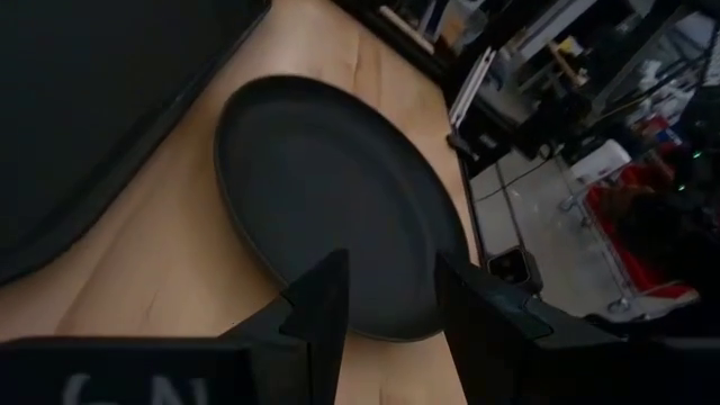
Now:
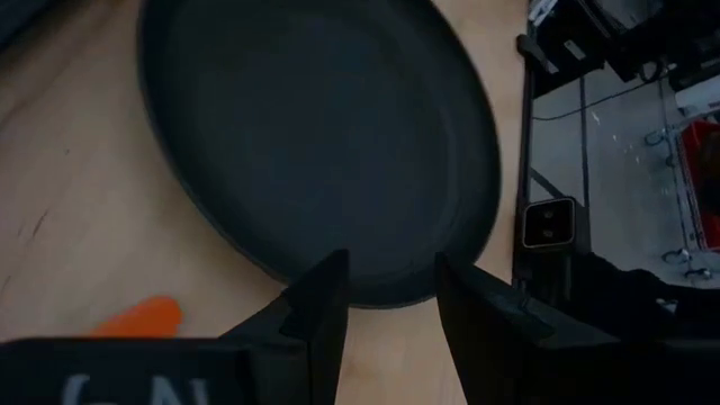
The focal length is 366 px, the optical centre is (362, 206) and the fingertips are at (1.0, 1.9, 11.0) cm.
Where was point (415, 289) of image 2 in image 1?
[418, 329]
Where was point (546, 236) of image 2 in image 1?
[509, 280]
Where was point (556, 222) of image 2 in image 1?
[513, 268]
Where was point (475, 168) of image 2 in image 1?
[445, 233]
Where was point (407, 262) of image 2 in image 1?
[409, 310]
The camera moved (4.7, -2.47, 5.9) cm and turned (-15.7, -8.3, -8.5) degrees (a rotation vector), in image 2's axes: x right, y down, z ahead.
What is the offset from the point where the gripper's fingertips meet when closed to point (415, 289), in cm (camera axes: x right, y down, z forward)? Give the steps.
Match in image 1: (418, 329)
Lens distortion: small
Without the rotation = (418, 329) rotated by (15.7, 8.3, 8.5) degrees = (458, 237)
Disparity in y = 237 - 289 = -52 px
Pixels from centre = 237 - 206 = 31 px
Depth = (focal length * move down - pixels from centre * move ahead) / disparity = (366 * (-2.47) - 31 * 5.9) / (-52) = (-904.02 - 182.9) / (-52) = -1086.92 / (-52) = 20.9 cm
Right of the camera = (x - centre x) * depth / focal length = (415 - 362) * 20.9 / 366 = 3.0 cm
Down from the camera = (y - centre y) * depth / focal length = (289 - 206) * 20.9 / 366 = 4.7 cm
From the fingertips = (right, down, depth) - fingertips = (3.0, 4.7, 20.9) - (1.0, 1.9, 11.0) = (2.0, 2.8, 9.9) cm
Is that point where the fingertips would close? no
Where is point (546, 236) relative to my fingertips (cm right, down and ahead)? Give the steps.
Match in image 1: (509, 280)
Lens distortion: small
Without the rotation = (509, 280) rotated by (15.7, 8.3, 8.5) degrees = (564, 206)
Disparity in y = 206 - 236 = -30 px
Pixels from centre = 206 - 206 = 0 px
Depth = (focal length * move down - pixels from centre * move ahead) / disparity = (366 * (-2.47) - 0 * 5.9) / (-30) = (-904.02 - 0) / (-30) = -904.02 / (-30) = 30.1 cm
Right of the camera = (x - centre x) * depth / focal length = (546 - 362) * 30.1 / 366 = 15.1 cm
Down from the camera = (y - centre y) * depth / focal length = (236 - 206) * 30.1 / 366 = 2.5 cm
From the fingertips = (right, down, depth) - fingertips = (15.1, 2.5, 30.1) - (1.0, 1.9, 11.0) = (14.1, 0.6, 19.1) cm
Is that point where the fingertips would close? no
